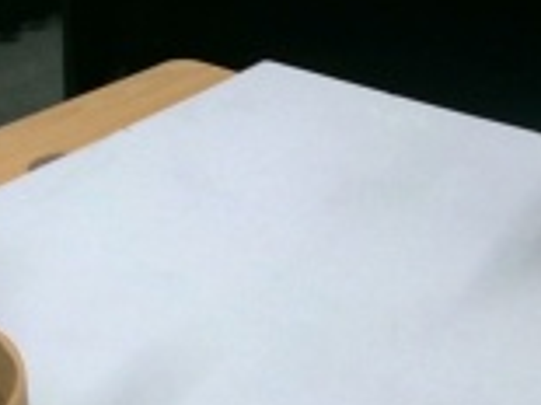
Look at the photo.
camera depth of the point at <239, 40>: 1.45 m
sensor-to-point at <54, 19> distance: 2.81 m
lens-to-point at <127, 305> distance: 0.37 m
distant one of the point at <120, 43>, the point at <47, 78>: the point at <47, 78>
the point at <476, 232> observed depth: 0.47 m
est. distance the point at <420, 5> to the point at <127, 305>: 0.91 m
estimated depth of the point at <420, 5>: 1.16 m
